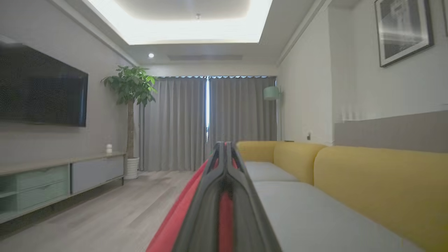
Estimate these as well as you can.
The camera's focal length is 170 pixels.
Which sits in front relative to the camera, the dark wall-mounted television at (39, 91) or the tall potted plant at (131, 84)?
The dark wall-mounted television is closer to the camera.
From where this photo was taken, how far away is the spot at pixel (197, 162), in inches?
Roughly 140.0 inches.
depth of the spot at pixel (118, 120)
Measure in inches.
About 116.1 inches.
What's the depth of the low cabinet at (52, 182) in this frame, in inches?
Estimated at 58.0 inches.
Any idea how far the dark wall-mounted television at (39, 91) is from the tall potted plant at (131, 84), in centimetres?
My estimate is 126.4 centimetres.
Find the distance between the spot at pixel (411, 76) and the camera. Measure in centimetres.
The depth is 118.8 centimetres.
